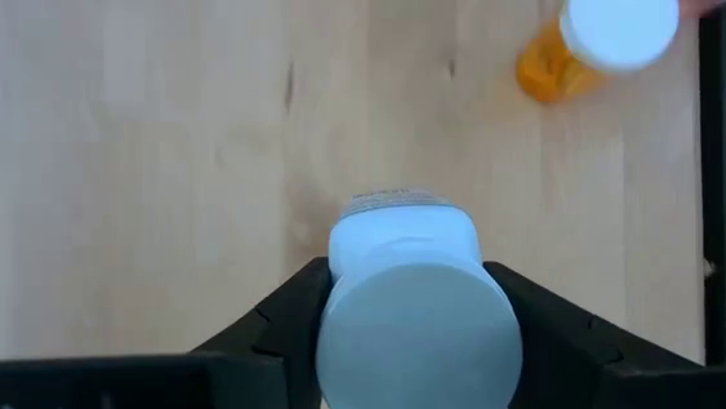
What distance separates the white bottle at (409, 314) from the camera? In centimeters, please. 7.5 cm
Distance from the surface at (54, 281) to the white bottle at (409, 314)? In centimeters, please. 22.5 cm
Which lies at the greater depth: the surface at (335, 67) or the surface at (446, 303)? the surface at (335, 67)
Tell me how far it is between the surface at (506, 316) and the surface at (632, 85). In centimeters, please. 21.9 cm
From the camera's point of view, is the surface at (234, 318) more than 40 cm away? no
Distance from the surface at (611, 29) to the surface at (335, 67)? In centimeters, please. 13.0 cm
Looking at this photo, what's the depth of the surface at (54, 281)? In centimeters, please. 22.1 cm
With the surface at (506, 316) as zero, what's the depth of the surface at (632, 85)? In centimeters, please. 15.6 cm
